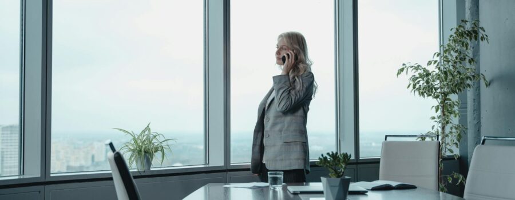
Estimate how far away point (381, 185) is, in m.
2.404
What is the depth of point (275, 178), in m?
2.318
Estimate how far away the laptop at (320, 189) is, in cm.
220.7
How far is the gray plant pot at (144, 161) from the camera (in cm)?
364.5
